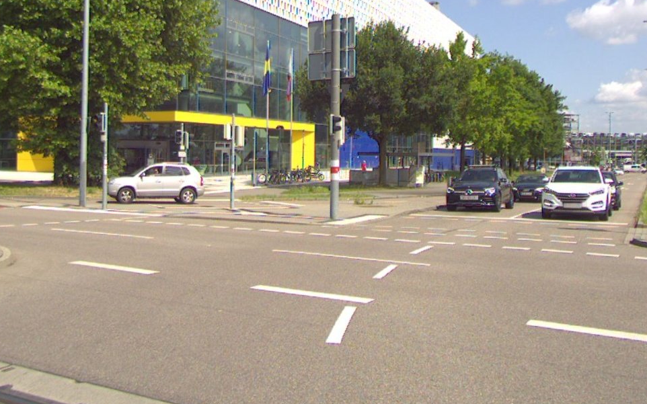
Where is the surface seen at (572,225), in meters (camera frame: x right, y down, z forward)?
(6.15, 0.51, 17.77)

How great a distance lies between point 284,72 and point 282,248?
41.7 metres

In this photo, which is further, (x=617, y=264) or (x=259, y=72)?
(x=259, y=72)

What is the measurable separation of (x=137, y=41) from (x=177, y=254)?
2218cm

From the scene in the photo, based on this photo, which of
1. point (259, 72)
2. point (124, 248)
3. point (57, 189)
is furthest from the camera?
point (259, 72)

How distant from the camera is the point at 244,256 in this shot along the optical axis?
10.3m

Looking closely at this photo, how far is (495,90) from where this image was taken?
67.2 meters

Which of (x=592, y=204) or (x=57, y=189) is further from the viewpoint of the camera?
(x=57, y=189)

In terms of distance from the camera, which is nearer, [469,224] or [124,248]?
[124,248]

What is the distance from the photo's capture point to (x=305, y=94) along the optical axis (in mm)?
44824

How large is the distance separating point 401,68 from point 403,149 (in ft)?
40.4

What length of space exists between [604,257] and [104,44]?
78.9ft

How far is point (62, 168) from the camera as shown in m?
31.7

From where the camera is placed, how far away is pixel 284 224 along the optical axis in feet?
52.7

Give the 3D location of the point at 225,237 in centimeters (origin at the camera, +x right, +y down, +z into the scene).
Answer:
(-193, 67, 1292)

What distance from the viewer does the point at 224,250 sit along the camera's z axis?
11012mm

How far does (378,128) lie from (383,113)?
3891 mm

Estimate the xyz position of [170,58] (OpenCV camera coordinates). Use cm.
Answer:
(-844, -756, 3533)

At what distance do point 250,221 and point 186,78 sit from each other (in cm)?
2137

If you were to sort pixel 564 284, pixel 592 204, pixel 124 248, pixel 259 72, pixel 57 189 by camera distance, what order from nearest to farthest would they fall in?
pixel 564 284
pixel 124 248
pixel 592 204
pixel 57 189
pixel 259 72

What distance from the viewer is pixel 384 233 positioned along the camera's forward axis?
14487mm

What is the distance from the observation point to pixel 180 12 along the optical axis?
35155 mm

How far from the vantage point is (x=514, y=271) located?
984 cm
